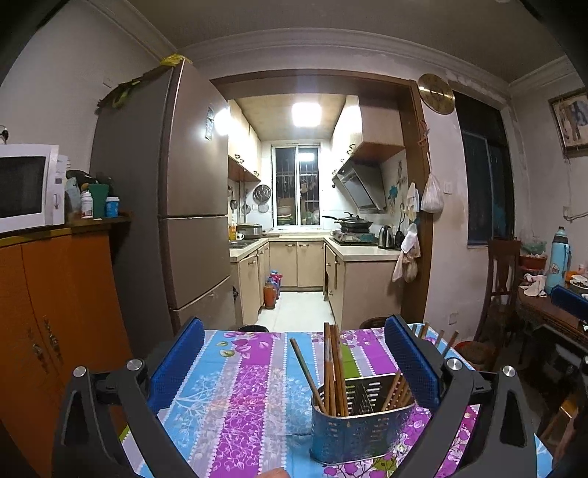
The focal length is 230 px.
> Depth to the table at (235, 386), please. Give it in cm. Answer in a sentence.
Measured from the camera, the table at (235, 386) is 42.7 centimetres away.
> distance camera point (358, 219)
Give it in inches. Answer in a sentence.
Measured from the camera, point (358, 219) is 90.2 inches away.
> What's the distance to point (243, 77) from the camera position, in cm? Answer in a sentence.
From the viewpoint of this photo, point (243, 77) is 122.4 centimetres away.
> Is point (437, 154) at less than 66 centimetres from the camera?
no
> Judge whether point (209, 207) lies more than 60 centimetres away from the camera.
yes
